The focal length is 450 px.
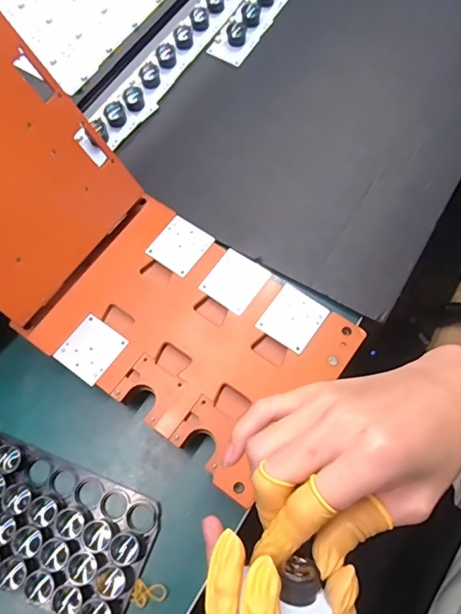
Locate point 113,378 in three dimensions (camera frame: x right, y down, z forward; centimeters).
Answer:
(-9.4, 5.9, 35.5)

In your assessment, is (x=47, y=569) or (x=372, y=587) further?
(x=372, y=587)

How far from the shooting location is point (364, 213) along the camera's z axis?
0.452 metres

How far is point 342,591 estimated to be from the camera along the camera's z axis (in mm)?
204

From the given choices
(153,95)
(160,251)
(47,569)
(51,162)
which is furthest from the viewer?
(153,95)

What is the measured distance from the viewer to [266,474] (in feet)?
0.696

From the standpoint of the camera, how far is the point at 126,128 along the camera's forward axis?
0.486m

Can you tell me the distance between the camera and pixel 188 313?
1.233 ft

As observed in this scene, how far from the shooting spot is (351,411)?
0.706 ft

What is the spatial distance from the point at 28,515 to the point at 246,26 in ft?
1.783

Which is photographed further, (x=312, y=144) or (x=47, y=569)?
(x=312, y=144)

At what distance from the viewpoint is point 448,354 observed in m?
0.268

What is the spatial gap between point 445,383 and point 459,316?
0.805m

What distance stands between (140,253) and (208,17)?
0.321 meters

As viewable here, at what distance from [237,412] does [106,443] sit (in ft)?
0.391

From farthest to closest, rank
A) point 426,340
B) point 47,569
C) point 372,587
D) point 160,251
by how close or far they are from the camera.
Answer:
1. point 426,340
2. point 372,587
3. point 160,251
4. point 47,569

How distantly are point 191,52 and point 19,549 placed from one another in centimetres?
52.3

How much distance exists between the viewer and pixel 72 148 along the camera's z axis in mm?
362

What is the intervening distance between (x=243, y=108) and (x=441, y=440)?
0.411 meters

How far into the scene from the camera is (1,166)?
33.3cm

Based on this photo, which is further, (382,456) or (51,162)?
(51,162)

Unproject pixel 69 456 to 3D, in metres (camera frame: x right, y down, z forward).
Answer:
(-0.135, 0.126, 0.364)

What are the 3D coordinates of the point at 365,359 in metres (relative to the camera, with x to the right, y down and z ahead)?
(0.274, 0.109, 0.907)
